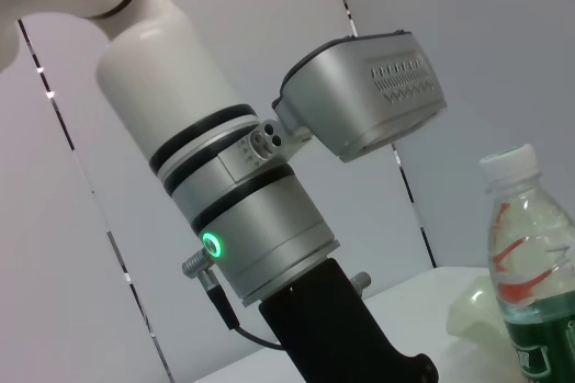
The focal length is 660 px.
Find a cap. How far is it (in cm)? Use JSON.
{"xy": [513, 166], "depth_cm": 36.9}
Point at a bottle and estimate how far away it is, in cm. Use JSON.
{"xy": [550, 294], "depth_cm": 37.2}
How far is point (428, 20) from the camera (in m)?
0.785
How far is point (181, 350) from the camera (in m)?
0.854
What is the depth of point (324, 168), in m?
0.912
